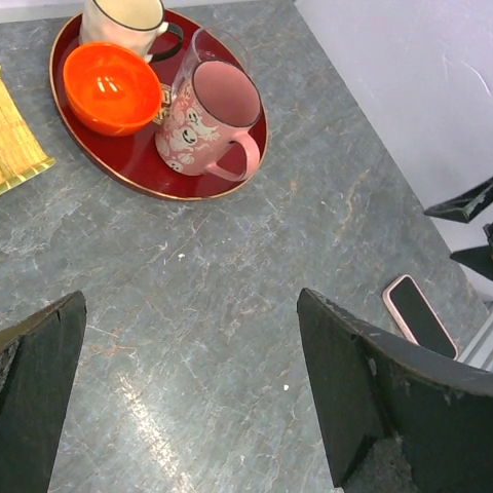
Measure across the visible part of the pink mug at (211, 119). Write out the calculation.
Real span: about 12.8 cm
Endpoints: (204, 173), (219, 61)
Span in pixels = sqrt((219 - 204)^2 + (173 - 61)^2) = 113 px
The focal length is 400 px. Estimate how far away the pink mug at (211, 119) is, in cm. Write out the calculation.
Depth = focal length * real span / span in pixels = 400 * 12.8 / 113 = 45.3 cm
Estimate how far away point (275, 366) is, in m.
0.49
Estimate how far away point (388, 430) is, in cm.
7.9
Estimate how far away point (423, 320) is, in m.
0.62
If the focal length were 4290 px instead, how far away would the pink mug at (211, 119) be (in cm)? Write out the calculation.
Depth = focal length * real span / span in pixels = 4290 * 12.8 / 113 = 485.9 cm
